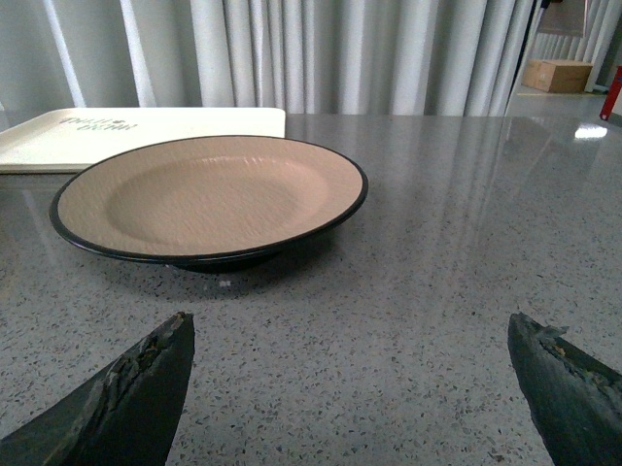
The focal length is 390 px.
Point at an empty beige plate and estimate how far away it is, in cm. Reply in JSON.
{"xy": [209, 194], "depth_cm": 33.0}
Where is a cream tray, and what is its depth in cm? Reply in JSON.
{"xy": [58, 146], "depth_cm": 50.7}
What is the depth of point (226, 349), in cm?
20.8
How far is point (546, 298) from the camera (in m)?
0.252
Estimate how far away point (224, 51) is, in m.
0.640
